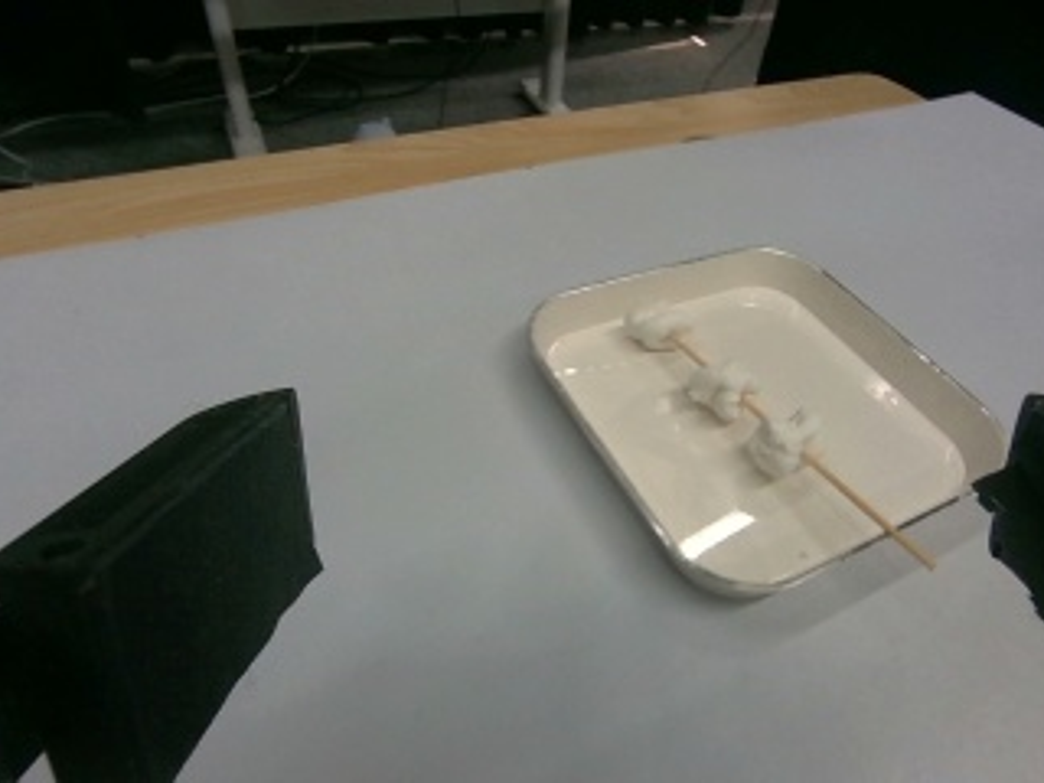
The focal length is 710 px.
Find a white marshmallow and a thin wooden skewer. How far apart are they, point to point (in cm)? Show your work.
White marshmallow: pixel (778, 445), depth ≈ 25.4 cm
Thin wooden skewer: pixel (676, 337), depth ≈ 30.7 cm
Difference in the image plane ≈ 5.2 cm
Depth difference = 30.7 − 25.4 = 5.3 cm
Straight-line distance = √(difference in the image plane² + depth difference²) = √(5.2² + 5.3²) = 7.4 cm
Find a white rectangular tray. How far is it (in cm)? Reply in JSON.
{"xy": [748, 530], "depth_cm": 24.5}
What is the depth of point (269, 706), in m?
0.190
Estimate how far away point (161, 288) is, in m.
0.303
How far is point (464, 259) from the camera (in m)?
0.339
